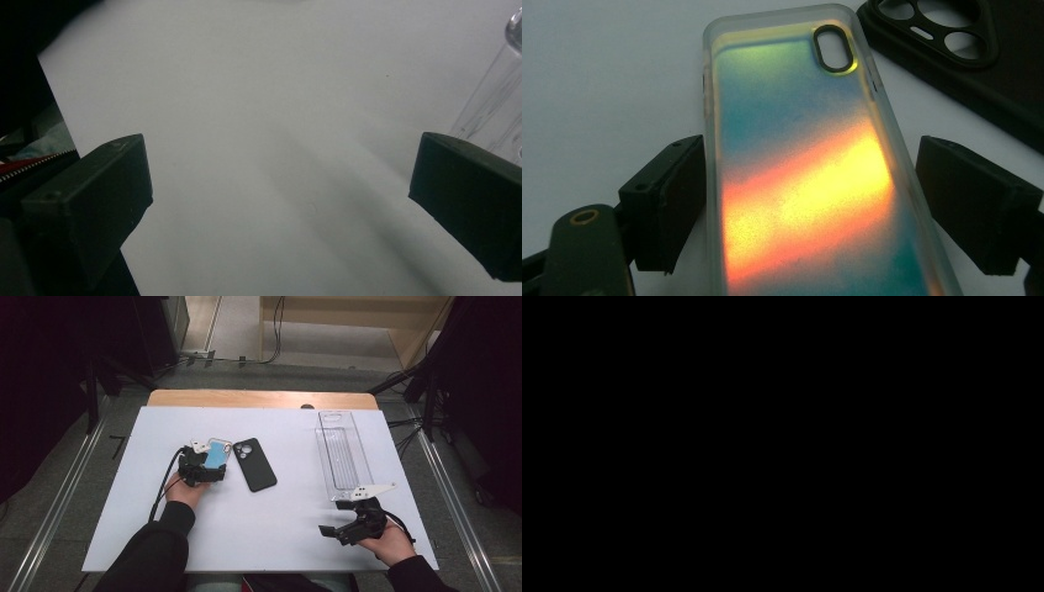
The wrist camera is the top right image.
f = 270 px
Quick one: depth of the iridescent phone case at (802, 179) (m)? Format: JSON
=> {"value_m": 0.087}
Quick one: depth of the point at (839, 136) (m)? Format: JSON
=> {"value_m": 0.094}
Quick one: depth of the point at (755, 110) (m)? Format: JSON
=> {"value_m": 0.099}
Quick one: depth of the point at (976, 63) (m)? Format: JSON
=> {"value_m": 0.113}
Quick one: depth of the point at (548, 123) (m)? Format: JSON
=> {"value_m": 0.115}
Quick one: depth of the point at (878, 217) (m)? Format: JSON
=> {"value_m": 0.081}
